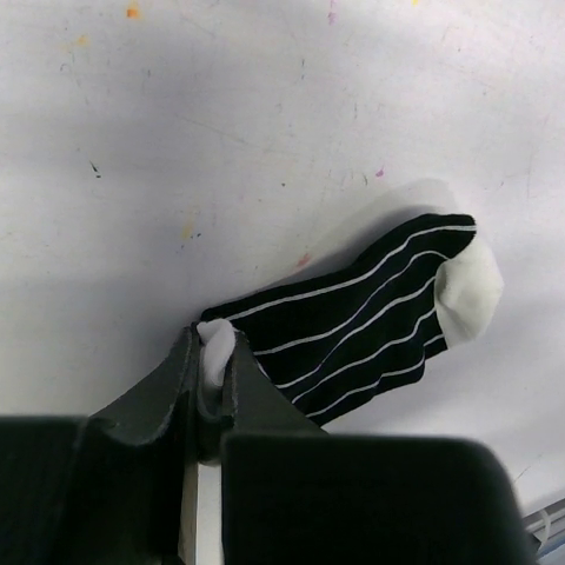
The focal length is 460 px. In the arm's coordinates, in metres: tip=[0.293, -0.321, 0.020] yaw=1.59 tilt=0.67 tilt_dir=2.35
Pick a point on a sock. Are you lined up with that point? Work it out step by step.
Sock: at (339, 338)
Spot straight below the gripper: (207, 328)
Offset right in the picture ≈ 0.052 m
Offset up in the picture ≈ -0.014 m
Picture right, in the arm's axes = (cos(yaw), sin(yaw)) = (cos(1.59), sin(1.59)) = (-0.019, 1.000)
Picture up, in the arm's axes = (-sin(yaw), cos(yaw)) = (-1.000, -0.019)
Move = offset right × picture right + offset up × picture up = 0.052 × (-0.019, 1.000) + (-0.014) × (-1.000, -0.019) = (0.013, 0.052) m
Goal = tip + move = (0.293, -0.321) + (0.013, 0.052) = (0.306, -0.269) m
Distance to move = √(0.013² + 0.052²) = 0.054 m
Lined up (within 0.02 m)? 0.054 ≥ 0.02, so no
